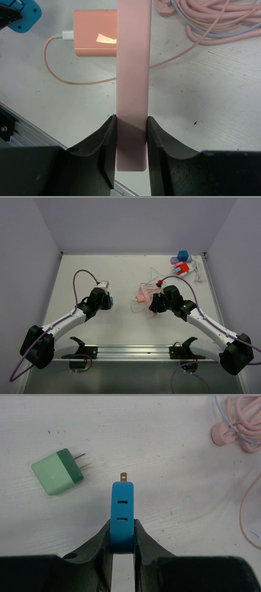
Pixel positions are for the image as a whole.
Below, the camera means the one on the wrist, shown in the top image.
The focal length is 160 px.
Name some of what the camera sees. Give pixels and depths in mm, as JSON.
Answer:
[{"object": "pink charger block", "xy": [93, 33], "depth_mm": 132}, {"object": "long pink power strip", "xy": [132, 61], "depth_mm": 122}]

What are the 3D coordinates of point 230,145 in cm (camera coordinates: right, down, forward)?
(13.9, 6.5, 22.8)

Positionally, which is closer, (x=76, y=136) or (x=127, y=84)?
(x=127, y=84)

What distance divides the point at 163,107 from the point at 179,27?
12.0 cm

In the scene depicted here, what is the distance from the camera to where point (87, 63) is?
0.297 m

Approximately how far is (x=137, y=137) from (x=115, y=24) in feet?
0.311

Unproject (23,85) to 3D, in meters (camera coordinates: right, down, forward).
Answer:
(-0.258, -0.034, 0.370)

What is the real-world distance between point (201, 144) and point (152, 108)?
92 mm

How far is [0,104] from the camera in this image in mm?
413

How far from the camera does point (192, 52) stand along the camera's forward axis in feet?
0.752

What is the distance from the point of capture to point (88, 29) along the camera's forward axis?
132mm

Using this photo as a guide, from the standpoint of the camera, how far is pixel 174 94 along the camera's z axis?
0.247 metres

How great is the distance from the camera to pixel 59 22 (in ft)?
1.009

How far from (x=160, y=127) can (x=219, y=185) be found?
0.269 ft

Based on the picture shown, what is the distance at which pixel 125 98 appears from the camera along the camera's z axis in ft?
0.422

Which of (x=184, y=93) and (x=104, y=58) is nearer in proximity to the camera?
(x=184, y=93)

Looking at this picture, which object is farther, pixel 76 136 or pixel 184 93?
pixel 76 136

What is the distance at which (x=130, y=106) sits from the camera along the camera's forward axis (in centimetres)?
13.0
